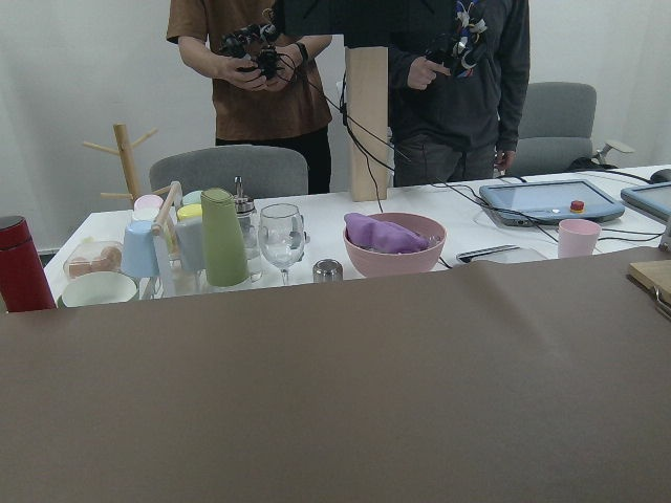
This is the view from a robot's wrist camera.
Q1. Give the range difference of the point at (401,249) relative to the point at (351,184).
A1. Around -0.47 m

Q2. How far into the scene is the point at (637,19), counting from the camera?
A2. Around 2.56 m

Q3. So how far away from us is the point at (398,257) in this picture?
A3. Around 0.84 m

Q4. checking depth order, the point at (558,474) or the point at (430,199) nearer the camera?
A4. The point at (558,474)

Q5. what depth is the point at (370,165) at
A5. Around 1.30 m

